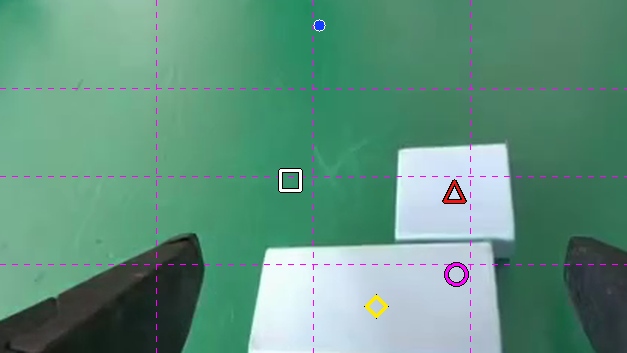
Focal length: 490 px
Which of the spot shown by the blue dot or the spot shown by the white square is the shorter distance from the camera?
the spot shown by the white square
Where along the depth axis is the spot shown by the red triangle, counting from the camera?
The spot shown by the red triangle sits about 4.9 inches away.
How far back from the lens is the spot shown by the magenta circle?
About 4.4 inches.
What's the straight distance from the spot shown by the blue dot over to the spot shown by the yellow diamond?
4.8 inches
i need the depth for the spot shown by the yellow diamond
Roughly 4.5 inches.
